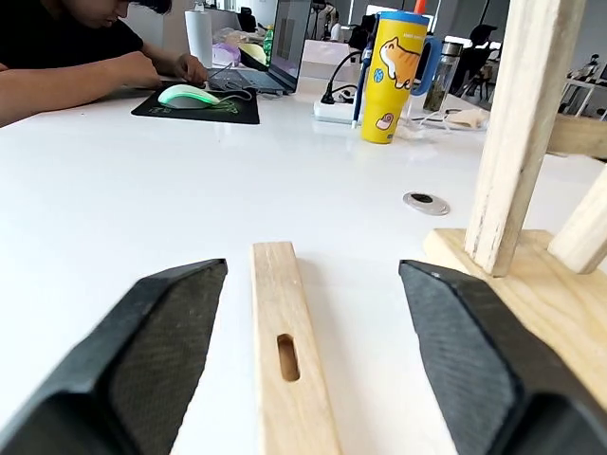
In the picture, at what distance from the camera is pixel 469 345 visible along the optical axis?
0.06 m

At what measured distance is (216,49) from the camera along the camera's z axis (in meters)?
1.14

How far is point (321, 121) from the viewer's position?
656mm

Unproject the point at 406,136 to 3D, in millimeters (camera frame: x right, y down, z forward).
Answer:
(210, -243, 627)

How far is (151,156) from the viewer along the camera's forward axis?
1.279ft

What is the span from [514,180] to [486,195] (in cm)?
2.5

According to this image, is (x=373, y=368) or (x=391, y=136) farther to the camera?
(x=391, y=136)

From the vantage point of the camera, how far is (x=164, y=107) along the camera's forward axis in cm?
58.5

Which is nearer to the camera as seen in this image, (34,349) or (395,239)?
(34,349)

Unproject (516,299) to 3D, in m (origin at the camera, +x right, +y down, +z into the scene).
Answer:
(0.150, 0.037, 0.210)

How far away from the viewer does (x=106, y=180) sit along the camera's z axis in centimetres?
32.4

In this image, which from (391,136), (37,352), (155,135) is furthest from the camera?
(391,136)

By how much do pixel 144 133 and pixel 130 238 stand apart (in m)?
0.29

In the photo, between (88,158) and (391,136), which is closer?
(88,158)

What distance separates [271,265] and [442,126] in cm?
72.0

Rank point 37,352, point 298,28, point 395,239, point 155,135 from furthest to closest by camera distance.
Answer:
1. point 298,28
2. point 155,135
3. point 395,239
4. point 37,352

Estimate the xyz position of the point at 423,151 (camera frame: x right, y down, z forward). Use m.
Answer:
(0.220, -0.188, 0.557)

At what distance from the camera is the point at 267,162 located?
0.42 metres

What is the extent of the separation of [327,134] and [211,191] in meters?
0.34

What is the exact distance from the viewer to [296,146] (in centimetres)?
49.7

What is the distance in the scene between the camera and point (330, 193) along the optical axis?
363 millimetres

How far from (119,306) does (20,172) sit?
0.39 meters

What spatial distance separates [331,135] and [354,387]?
51.6cm
